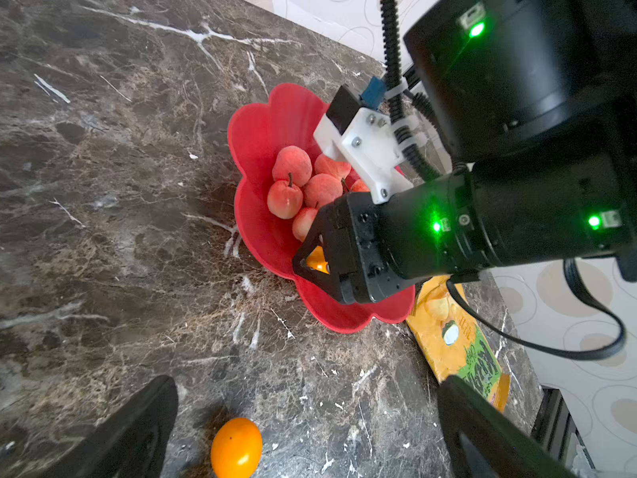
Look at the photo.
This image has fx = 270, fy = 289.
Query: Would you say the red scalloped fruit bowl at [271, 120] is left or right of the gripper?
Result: left
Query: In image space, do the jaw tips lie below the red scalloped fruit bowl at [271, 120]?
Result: yes
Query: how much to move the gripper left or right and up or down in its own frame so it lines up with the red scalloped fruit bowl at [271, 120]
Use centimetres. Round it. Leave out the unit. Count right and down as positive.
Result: (-4, -7)
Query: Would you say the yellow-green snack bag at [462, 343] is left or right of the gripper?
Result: right
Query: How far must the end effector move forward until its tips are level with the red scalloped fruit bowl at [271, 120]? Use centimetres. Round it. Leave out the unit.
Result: 23
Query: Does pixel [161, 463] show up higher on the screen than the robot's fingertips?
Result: no
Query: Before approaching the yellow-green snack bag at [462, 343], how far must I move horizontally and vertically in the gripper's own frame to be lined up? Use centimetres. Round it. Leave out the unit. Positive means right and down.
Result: (21, 20)
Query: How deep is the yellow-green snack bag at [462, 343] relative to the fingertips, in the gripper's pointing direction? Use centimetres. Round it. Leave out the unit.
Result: 20
